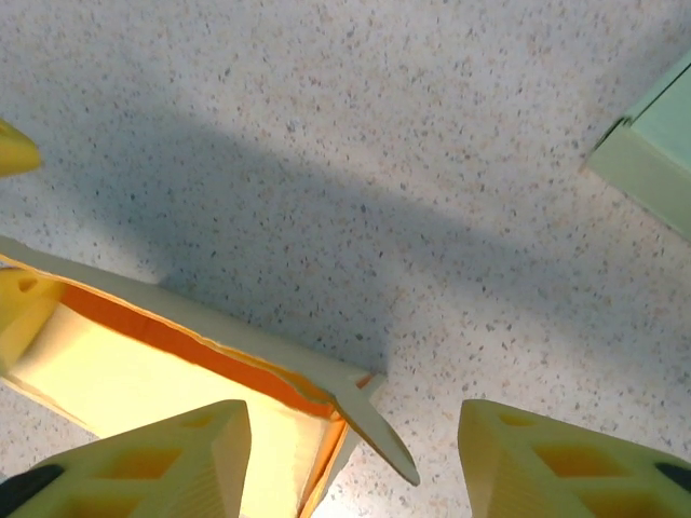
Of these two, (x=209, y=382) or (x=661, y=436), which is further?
(x=661, y=436)

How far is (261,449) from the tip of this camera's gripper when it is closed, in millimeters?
51

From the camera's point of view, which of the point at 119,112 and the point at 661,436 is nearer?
the point at 661,436

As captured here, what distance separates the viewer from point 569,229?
0.228 m

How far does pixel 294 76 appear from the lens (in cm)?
27.4

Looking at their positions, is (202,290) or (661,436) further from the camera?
(202,290)

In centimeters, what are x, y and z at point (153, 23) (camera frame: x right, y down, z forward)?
(-13.9, -17.3, 30.1)

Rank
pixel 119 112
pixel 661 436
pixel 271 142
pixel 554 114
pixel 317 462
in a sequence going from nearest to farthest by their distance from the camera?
pixel 317 462, pixel 661 436, pixel 554 114, pixel 271 142, pixel 119 112

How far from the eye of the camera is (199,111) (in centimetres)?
28.2

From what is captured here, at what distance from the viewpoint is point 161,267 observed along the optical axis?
268mm

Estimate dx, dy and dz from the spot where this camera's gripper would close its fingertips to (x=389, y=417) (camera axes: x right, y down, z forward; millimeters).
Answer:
(21, 49, 136)

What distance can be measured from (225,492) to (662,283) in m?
0.233

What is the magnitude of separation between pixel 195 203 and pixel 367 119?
12.1 cm

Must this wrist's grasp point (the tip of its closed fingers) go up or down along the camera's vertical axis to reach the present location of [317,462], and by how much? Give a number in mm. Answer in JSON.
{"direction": "down", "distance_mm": 26}

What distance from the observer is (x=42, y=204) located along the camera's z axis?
292 millimetres

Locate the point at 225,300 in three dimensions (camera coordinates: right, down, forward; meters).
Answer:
(-0.074, 0.023, 0.256)

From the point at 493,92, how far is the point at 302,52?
0.409 feet

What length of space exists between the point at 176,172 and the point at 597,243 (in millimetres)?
257

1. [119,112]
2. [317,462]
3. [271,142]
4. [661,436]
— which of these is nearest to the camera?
[317,462]

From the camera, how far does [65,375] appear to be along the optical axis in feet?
0.483

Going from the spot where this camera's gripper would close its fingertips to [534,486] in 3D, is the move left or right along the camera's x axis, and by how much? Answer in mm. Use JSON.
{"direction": "right", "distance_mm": 24}

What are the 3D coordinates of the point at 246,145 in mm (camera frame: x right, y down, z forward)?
(-65, -76, 271)

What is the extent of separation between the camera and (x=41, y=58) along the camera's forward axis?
1.032 ft

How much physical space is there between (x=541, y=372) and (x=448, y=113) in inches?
6.10

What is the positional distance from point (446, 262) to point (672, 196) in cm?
11.2

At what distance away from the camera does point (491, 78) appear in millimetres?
250

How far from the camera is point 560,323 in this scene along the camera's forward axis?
0.221 meters
